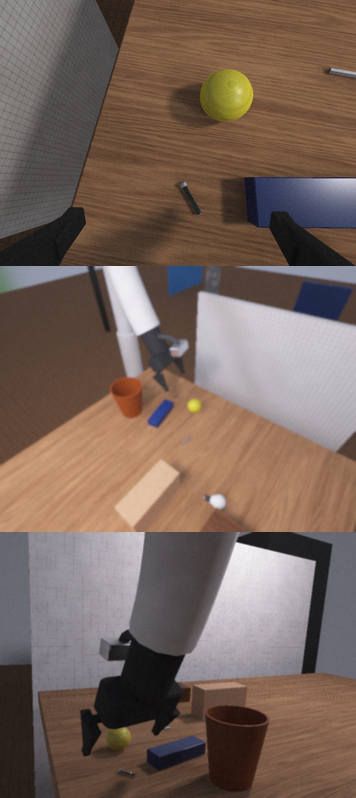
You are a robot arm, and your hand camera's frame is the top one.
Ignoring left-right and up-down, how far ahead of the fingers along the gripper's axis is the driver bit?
10.3 centimeters

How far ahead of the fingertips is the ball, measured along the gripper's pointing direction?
5.2 centimeters

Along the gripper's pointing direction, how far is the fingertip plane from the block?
3.4 centimeters

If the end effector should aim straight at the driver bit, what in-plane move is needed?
Right: 14.0 centimeters / up: 7.3 centimeters

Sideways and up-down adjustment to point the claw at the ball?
Right: 3.2 centimeters / up: 5.7 centimeters

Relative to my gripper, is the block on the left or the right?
Right

